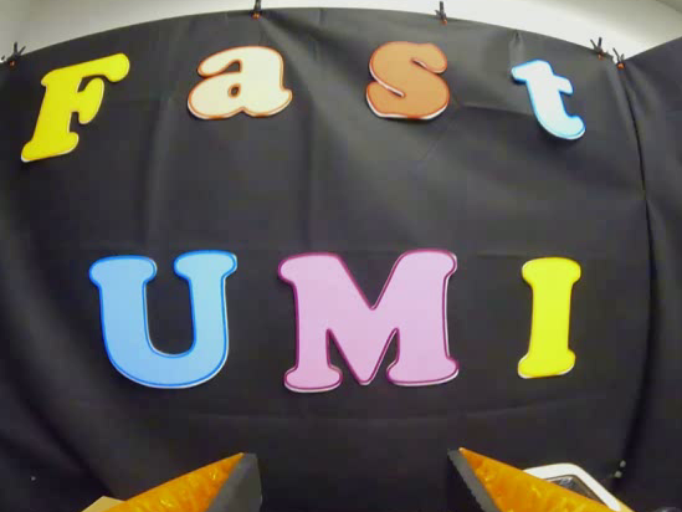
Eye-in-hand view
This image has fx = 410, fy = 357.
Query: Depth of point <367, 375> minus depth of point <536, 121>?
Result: -5.9 inches
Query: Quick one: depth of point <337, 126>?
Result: 34.5 inches
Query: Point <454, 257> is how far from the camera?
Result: 33.0 inches
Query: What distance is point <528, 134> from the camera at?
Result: 36.4 inches
